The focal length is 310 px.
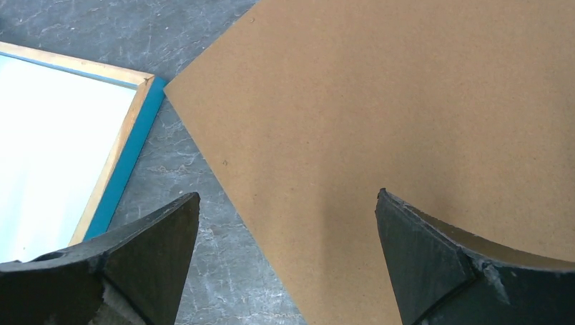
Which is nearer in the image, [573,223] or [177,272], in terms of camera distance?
[177,272]

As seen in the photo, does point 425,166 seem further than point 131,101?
No

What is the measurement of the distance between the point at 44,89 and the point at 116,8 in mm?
135

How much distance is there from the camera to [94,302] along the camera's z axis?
6.9 cm

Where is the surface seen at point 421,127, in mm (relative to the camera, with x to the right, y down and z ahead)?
(96, -25, 220)

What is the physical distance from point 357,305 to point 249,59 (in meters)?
0.223

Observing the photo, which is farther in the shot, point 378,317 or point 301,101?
point 301,101

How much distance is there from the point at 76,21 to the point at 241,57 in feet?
0.886

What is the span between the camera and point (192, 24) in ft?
1.075

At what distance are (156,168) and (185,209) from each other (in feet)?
0.609

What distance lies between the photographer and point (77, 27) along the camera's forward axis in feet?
1.306

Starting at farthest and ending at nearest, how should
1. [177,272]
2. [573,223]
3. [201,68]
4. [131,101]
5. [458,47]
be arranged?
[131,101] → [201,68] → [458,47] → [573,223] → [177,272]

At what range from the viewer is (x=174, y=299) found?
116 millimetres

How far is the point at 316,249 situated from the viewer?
223 millimetres

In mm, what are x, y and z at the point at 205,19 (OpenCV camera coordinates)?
(-85, -149, 322)

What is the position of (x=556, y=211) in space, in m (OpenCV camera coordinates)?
(0.160, 0.029, 0.181)

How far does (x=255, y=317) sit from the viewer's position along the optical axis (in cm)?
22.6

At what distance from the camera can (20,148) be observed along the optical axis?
37.1cm

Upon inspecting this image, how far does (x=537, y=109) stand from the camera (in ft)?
0.649

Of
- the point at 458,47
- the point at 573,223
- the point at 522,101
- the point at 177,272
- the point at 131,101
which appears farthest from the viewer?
the point at 131,101

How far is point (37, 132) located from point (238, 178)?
28.4 cm

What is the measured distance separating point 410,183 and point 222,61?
202 mm

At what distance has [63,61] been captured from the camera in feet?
1.186
